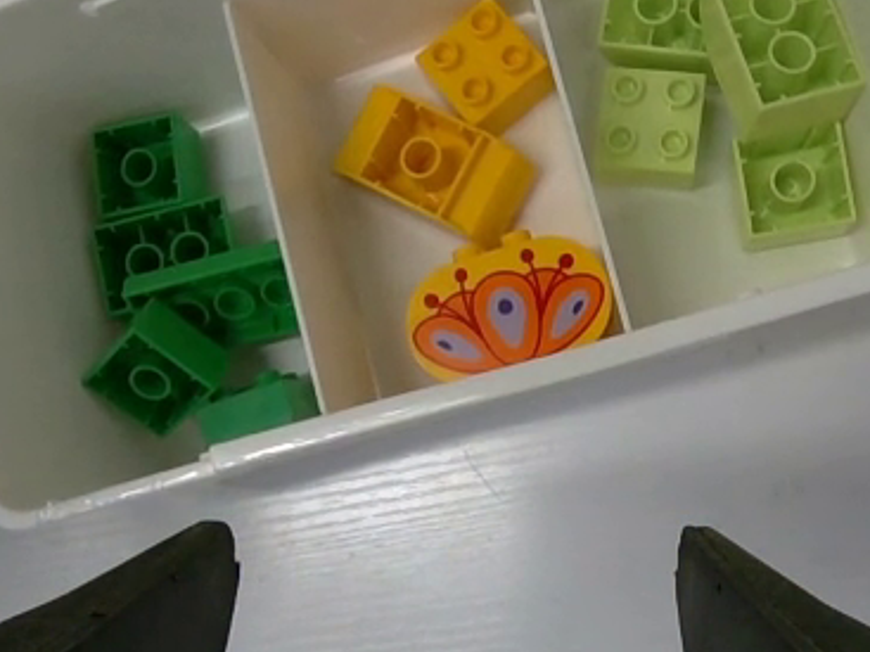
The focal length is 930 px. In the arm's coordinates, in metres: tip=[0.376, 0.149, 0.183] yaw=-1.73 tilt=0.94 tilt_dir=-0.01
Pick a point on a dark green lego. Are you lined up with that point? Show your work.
Dark green lego: at (164, 368)
Going straight down, the gripper lands at: (572, 511)
Gap right in the image ≈ -0.124 m
Gap up in the image ≈ 0.045 m
Image right, in the arm's axes = (cos(yaw), sin(yaw)) = (cos(-1.73), sin(-1.73)) = (-0.159, -0.987)
Image up, in the arm's axes = (-sin(yaw), cos(yaw)) = (0.987, -0.159)
Move = gap right × image right + gap up × image up = -0.124 × (-0.159, -0.987) + 0.045 × (0.987, -0.159) = (0.064, 0.115) m
Target = tip + move = (0.376, 0.149) + (0.064, 0.115) = (0.440, 0.264) m
Length of the move = √(0.064² + 0.115²) = 0.132 m
Lined up (within 0.02 m)? 0.132 ≥ 0.02, so no
